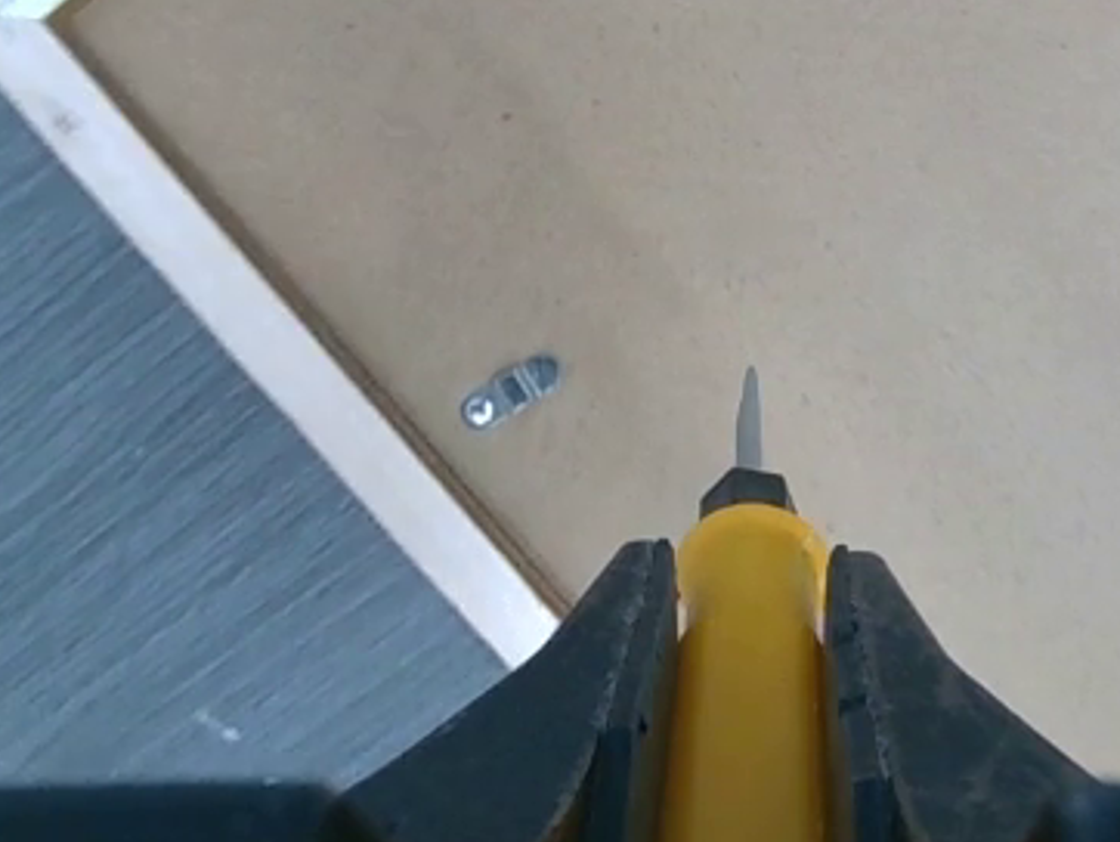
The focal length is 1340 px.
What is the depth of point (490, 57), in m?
0.264
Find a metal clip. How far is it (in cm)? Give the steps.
Position in the image: (530, 376)
Edges: (464, 422), (554, 362)
Apparent span = √((554 − 464)² + (422 − 362)²) = 108 px
Actual span ≈ 2.3 cm
Depth = focal length × actual span ÷ apparent span = 1340 × 2.3 ÷ 108 = 28.5 cm
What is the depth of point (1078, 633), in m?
0.294
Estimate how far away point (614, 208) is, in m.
0.271
